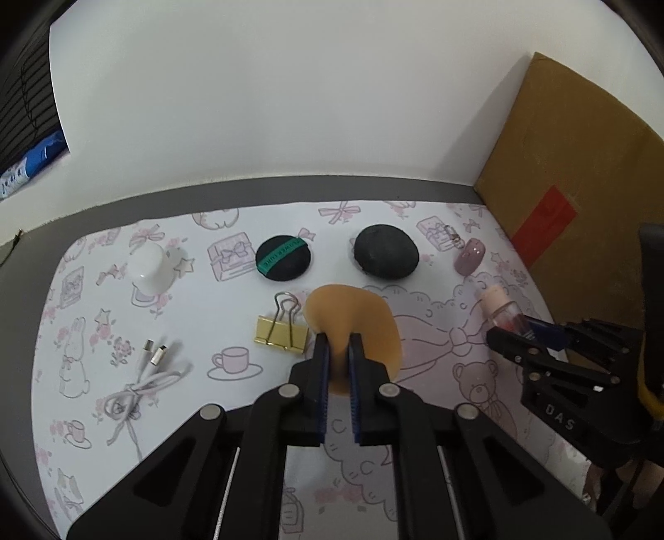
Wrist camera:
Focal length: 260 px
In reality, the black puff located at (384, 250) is 5.2 centimeters wide.
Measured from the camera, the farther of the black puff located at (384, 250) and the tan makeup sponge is the black puff.
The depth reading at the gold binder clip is 14.8 centimeters.
